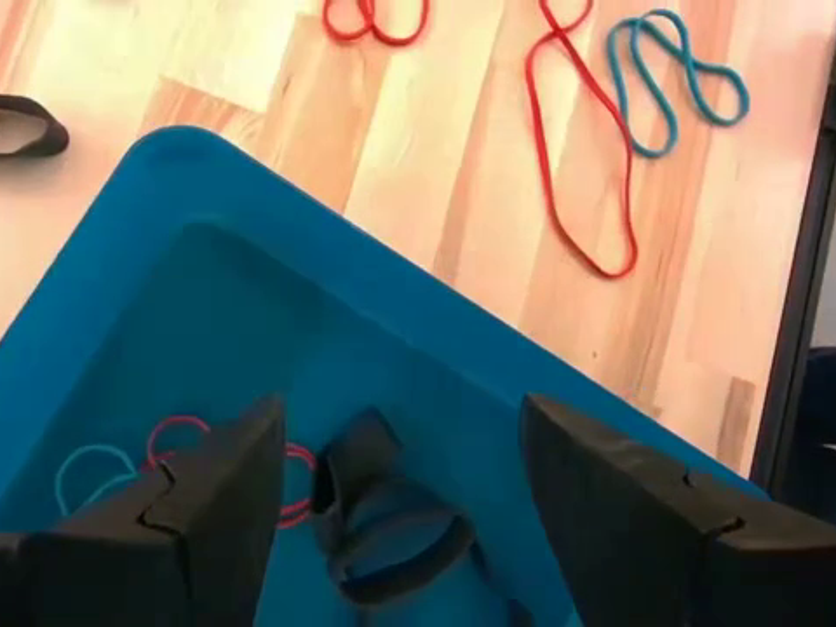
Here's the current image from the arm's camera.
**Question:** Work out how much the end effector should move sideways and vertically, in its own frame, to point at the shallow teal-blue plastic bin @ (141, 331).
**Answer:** left: 9.2 centimeters; down: 2.3 centimeters

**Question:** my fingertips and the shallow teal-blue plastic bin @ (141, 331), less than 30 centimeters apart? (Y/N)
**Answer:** Y

